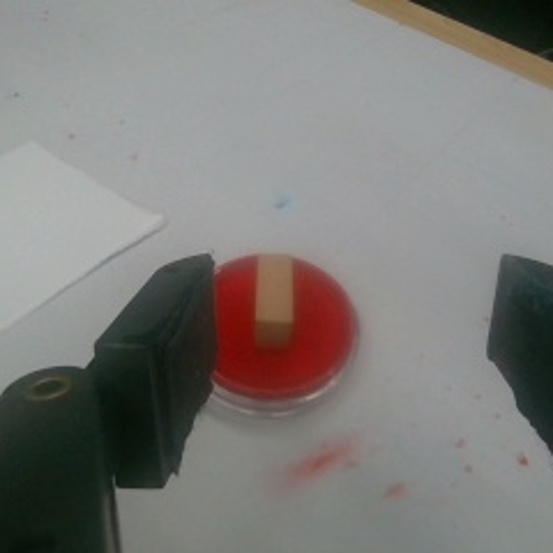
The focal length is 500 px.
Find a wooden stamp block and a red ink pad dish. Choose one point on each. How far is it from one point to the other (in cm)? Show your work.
Wooden stamp block: pixel (275, 300), depth ≈ 20.1 cm
Red ink pad dish: pixel (326, 335), depth ≈ 22.2 cm
Difference across the image ≈ 2.6 cm
Depth difference = 22.2 - 20.1 = 2.1 cm
Distance = √(difference across the image² + depth difference²) = √(2.6² + 2.1²) = 3.3 cm
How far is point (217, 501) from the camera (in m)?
0.187
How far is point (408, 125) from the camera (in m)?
0.362
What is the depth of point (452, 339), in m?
0.247
